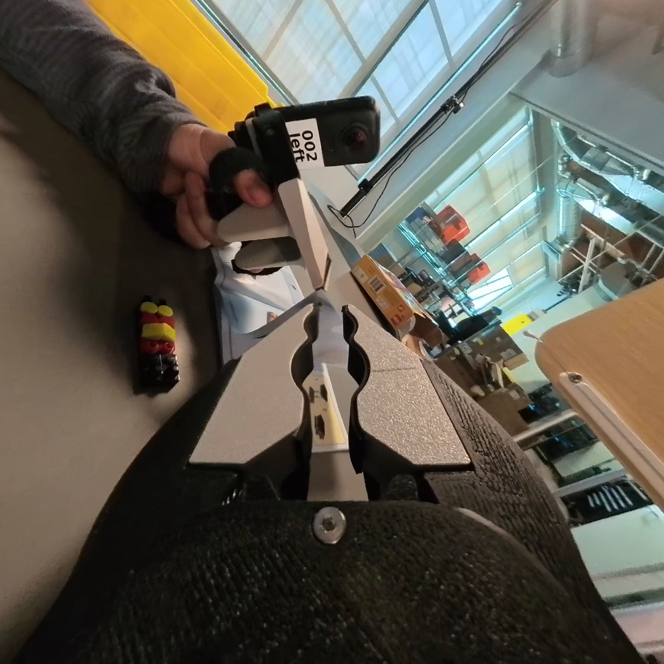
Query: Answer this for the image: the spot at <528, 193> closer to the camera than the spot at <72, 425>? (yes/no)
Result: no
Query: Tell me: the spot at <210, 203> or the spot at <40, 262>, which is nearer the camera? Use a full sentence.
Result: The nearer to the camera, of the spot at <210, 203> and the spot at <40, 262>, is the spot at <40, 262>.
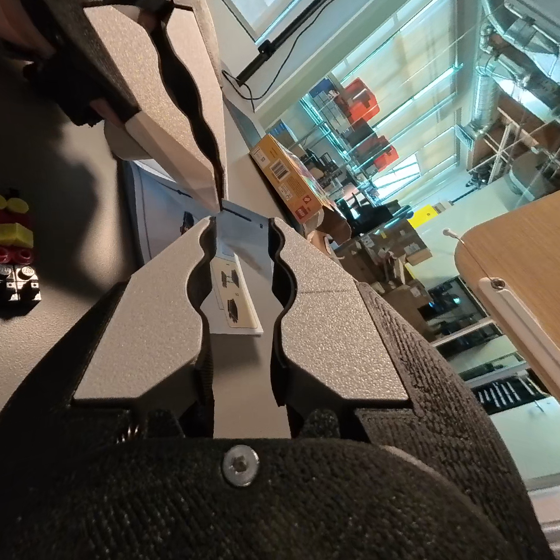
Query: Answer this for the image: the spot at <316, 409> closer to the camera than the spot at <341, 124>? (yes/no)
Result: yes
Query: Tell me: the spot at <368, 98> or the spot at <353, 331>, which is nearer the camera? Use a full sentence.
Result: The nearer to the camera, of the spot at <368, 98> and the spot at <353, 331>, is the spot at <353, 331>.
